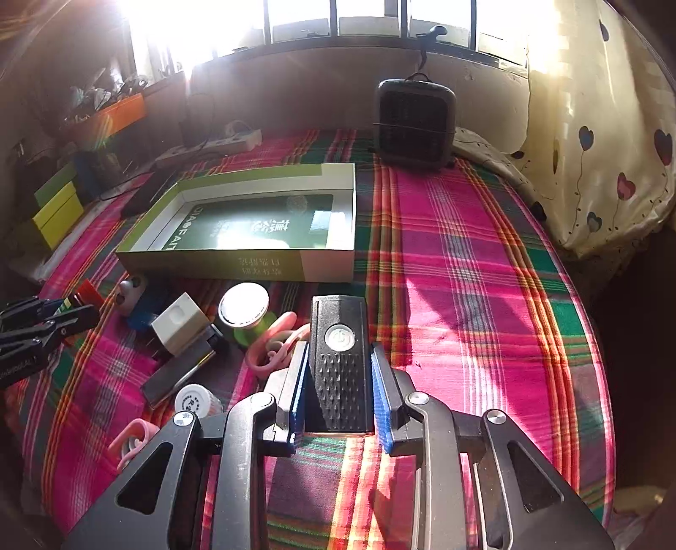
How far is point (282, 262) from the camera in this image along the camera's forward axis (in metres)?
0.188

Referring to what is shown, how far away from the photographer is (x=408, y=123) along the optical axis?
295mm

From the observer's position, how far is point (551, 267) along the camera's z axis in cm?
20.4

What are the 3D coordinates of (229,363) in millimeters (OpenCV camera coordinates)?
(-72, 54, 159)

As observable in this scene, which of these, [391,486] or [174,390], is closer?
[391,486]

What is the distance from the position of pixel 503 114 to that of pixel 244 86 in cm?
55.4

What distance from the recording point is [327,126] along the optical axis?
482 mm

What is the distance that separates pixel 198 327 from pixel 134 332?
0.267ft

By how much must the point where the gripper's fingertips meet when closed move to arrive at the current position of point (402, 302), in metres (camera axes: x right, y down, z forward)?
(0.047, -0.023, 0.058)

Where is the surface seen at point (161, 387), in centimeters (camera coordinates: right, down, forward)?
(-11.7, 7.0, 13.6)

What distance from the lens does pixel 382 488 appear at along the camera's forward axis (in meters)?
0.106

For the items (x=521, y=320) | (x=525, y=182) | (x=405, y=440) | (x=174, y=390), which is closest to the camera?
(x=405, y=440)

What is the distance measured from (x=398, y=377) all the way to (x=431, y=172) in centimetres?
33.3

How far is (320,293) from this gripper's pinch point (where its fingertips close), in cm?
7.4

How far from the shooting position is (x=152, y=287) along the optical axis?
0.626 ft

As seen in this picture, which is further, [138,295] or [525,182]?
[525,182]

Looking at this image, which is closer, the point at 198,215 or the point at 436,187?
the point at 198,215

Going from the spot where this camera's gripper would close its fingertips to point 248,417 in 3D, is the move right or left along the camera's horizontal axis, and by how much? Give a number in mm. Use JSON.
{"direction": "left", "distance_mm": 28}

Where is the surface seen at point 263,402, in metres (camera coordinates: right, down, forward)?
(-0.023, 0.038, 0.075)

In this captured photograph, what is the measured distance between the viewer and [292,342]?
153 millimetres

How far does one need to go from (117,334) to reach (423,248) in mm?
295

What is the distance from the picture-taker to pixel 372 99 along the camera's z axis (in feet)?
1.390

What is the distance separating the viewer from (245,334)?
167mm

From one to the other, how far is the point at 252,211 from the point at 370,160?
0.203 m

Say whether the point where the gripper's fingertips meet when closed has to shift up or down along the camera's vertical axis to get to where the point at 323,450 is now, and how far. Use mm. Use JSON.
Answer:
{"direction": "down", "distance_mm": 55}

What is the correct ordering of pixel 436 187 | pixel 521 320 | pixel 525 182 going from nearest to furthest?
1. pixel 521 320
2. pixel 436 187
3. pixel 525 182

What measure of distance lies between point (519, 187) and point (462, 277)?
0.280 m
